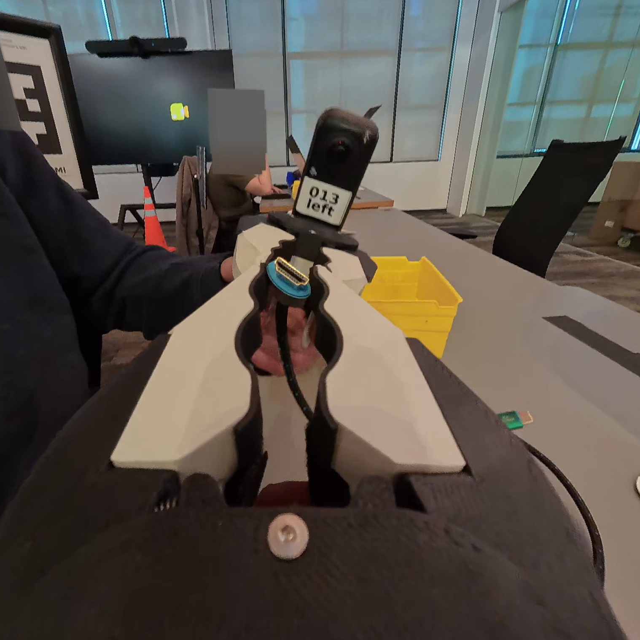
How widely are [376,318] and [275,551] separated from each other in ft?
0.221

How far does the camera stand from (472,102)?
15.078 ft

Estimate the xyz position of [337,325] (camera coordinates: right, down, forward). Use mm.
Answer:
(4, 1, 99)

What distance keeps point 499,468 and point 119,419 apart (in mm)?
75

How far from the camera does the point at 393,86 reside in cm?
463.0

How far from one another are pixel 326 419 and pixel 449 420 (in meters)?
0.026

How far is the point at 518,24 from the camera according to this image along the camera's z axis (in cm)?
419.1

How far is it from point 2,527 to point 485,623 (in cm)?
7.1

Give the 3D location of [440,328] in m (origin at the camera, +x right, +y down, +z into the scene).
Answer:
(0.169, 0.011, 0.512)

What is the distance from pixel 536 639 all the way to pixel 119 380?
0.270ft

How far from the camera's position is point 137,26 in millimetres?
3835

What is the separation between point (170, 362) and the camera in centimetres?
8.2

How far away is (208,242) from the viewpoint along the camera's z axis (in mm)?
2186

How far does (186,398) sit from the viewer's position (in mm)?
73

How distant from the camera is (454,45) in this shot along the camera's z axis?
4487 mm

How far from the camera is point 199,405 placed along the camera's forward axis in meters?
0.072

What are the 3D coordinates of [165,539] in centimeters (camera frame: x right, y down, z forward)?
(-2.3, 3.1, 4.9)

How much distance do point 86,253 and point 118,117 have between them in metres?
3.729
